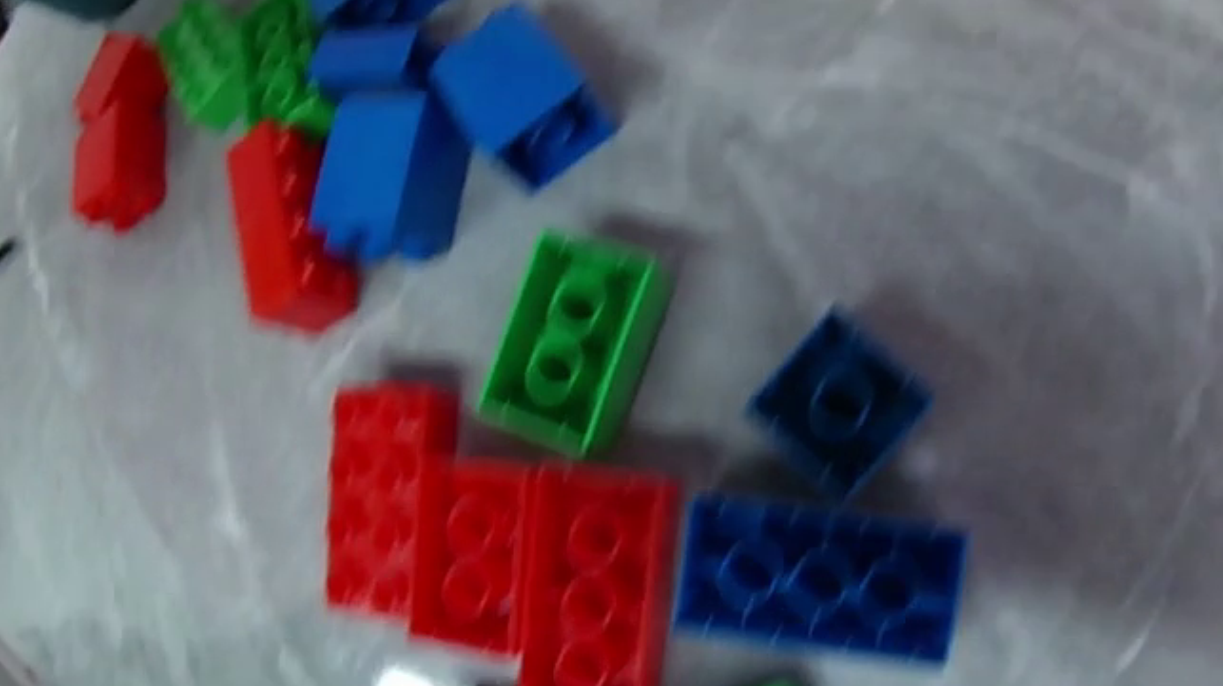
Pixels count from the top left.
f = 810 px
**Planning a pinch grasp: is the long blue brick narrower than the 0.063 metres finger gap? True or false?**
true

